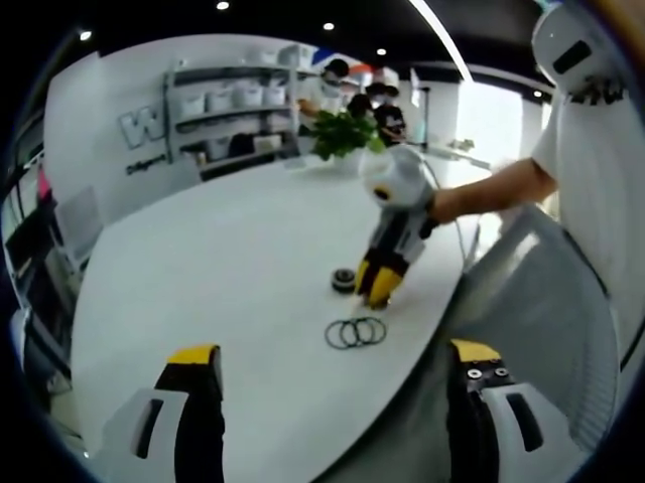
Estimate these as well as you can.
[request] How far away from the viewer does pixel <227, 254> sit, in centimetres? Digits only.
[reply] 41.5
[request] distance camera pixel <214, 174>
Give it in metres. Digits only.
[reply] 2.223
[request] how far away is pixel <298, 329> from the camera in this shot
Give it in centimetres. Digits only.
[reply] 26.6
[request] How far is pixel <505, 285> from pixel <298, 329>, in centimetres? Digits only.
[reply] 29.2
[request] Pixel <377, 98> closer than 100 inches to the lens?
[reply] Yes.
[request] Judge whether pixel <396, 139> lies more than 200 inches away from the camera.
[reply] No.
